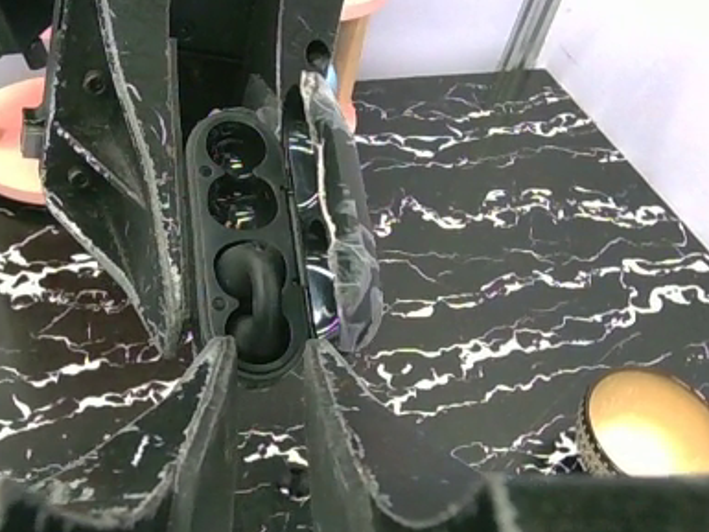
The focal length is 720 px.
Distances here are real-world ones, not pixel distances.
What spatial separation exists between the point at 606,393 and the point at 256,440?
265 millimetres

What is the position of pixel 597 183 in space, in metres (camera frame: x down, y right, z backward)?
(-0.092, 0.266, -0.827)

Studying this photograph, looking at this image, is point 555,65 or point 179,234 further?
point 555,65

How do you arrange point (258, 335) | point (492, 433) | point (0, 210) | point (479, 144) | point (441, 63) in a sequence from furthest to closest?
point (441, 63) → point (479, 144) → point (0, 210) → point (492, 433) → point (258, 335)

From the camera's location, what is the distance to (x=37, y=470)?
0.476m

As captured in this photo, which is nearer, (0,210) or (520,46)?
(0,210)

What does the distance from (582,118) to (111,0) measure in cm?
82.3

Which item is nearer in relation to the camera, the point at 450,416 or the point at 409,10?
the point at 450,416

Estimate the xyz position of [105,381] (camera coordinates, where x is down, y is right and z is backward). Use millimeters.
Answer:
(88, -189, -533)

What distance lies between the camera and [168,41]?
0.175 meters

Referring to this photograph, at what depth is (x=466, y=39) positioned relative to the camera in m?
0.947

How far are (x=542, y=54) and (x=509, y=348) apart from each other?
497mm

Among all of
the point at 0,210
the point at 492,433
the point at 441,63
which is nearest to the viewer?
the point at 492,433

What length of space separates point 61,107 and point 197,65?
0.041 meters

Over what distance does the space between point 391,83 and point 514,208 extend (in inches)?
9.24

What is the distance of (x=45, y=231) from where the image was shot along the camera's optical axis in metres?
0.618

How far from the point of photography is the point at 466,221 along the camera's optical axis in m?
0.738

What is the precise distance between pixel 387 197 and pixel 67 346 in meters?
0.348

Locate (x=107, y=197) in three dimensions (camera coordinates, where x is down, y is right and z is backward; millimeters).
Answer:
(-20, -71, -202)

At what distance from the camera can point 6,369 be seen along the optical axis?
1.710ft

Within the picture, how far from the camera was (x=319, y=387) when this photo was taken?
0.113 metres

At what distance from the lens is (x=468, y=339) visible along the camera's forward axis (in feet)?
2.088

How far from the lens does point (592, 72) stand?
0.899 m
